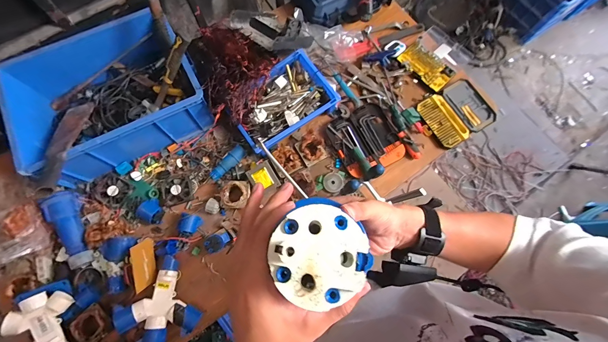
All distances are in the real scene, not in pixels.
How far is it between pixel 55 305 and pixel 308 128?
843mm

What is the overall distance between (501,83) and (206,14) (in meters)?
2.121

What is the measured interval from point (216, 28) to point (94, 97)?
44.5cm

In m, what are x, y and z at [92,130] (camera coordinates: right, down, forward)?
(-0.647, -0.124, 0.847)

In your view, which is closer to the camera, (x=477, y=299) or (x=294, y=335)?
(x=294, y=335)

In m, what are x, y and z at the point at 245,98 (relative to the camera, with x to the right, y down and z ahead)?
(-0.178, -0.221, 0.850)

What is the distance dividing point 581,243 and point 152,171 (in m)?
0.958

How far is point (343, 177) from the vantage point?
88.4 centimetres

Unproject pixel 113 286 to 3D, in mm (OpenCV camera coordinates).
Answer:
(-507, 306, 737)

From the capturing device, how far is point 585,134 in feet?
6.688

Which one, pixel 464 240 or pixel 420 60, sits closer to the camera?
pixel 464 240

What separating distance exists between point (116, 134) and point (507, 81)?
257.0 cm

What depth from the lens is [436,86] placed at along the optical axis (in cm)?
99.6

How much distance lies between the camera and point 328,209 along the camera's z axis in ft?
0.625

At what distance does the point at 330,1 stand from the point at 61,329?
124.9 cm

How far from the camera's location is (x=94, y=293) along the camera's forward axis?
0.749m

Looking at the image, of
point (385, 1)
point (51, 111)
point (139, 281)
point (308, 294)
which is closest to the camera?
point (308, 294)

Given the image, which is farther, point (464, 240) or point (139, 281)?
point (139, 281)

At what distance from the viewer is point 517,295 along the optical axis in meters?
0.366

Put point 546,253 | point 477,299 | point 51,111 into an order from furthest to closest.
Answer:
point 51,111
point 477,299
point 546,253

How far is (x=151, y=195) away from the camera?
836 mm

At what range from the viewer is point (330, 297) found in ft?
0.585

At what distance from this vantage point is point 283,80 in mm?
868
